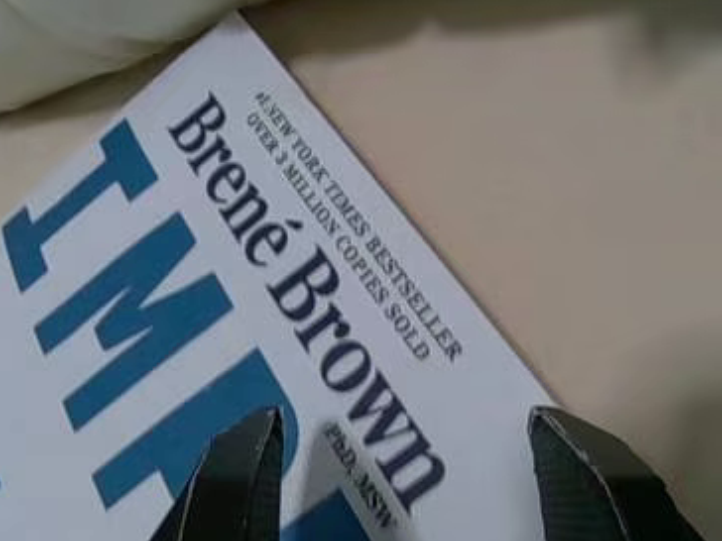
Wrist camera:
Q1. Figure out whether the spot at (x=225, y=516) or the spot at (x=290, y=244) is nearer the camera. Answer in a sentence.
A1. Out of the spot at (x=290, y=244) and the spot at (x=225, y=516), closest to the camera is the spot at (x=225, y=516).

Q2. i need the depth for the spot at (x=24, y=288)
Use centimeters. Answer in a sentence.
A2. The range from the camera to the spot at (x=24, y=288) is 19.1 cm.

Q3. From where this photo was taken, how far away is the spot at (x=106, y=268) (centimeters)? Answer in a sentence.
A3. The distance from the camera to the spot at (x=106, y=268) is 18.1 cm.

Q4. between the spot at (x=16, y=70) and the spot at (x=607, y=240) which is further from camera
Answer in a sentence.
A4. Of the spot at (x=16, y=70) and the spot at (x=607, y=240), the one farther from the camera is the spot at (x=16, y=70).

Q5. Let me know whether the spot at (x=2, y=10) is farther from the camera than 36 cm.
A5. no

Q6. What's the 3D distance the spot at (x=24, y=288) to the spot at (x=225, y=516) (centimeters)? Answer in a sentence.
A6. Between the spot at (x=24, y=288) and the spot at (x=225, y=516), the distance is 12.8 cm.

